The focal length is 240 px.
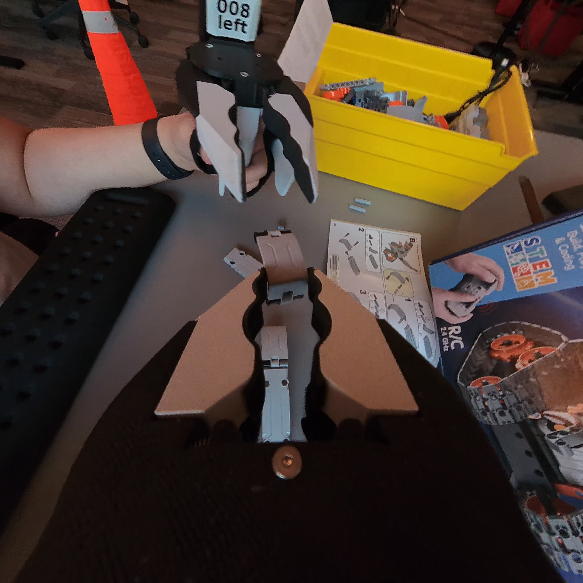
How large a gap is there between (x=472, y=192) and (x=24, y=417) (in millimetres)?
530

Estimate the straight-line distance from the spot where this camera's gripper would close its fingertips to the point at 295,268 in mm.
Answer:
13

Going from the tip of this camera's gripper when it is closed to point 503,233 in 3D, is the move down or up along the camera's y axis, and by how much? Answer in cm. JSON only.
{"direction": "up", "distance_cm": 7.1}

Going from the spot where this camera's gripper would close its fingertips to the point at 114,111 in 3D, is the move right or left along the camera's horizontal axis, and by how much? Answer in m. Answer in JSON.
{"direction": "left", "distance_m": 0.867}

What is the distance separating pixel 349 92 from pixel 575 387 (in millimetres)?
476

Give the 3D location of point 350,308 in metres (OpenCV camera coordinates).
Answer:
(0.024, 0.007, 0.100)

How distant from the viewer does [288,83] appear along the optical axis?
20.5 cm

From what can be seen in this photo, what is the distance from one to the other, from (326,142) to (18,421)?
1.380 ft

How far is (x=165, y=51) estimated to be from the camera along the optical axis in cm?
184.4

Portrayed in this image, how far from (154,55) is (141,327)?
2.51 meters

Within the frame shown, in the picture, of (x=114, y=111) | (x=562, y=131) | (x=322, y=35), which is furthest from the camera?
(x=562, y=131)

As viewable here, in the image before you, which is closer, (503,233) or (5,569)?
(5,569)

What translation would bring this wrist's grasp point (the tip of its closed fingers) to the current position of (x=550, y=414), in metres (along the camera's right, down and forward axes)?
(0.175, 0.095, 0.010)

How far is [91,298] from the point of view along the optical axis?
238mm

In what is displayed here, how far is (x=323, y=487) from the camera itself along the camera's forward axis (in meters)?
0.05

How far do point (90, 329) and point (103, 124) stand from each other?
5.918 feet

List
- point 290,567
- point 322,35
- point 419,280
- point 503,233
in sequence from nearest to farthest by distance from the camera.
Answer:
1. point 290,567
2. point 419,280
3. point 503,233
4. point 322,35

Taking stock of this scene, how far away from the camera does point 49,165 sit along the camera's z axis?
0.28 m

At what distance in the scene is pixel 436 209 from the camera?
362 millimetres

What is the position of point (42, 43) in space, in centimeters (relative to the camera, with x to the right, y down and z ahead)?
(-176.1, -175.1, 172.9)

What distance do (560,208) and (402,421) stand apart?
510 millimetres

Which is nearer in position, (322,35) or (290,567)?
(290,567)

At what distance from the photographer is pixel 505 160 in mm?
283

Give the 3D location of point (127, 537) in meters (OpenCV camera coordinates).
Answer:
(-0.027, 0.041, 0.041)

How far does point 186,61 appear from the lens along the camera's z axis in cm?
18.1

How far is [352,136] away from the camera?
31.1 centimetres

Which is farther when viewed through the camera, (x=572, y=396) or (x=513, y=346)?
(x=513, y=346)
